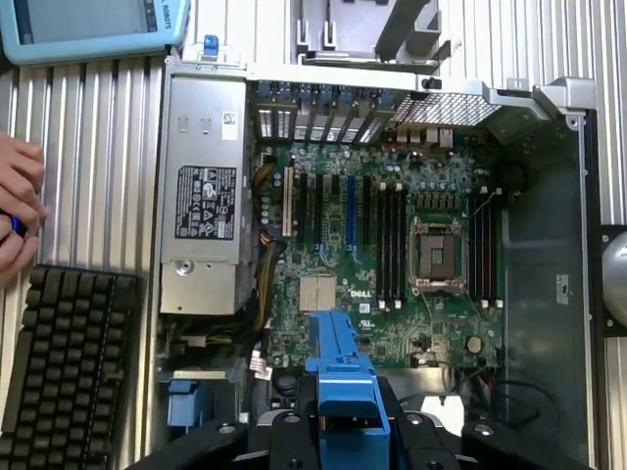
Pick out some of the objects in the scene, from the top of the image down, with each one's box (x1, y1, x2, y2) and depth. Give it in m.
1. silver power supply: [161, 77, 254, 315]; 0.333 m
2. green motherboard: [260, 135, 504, 368]; 0.499 m
3. black keyboard: [0, 266, 139, 470]; 0.440 m

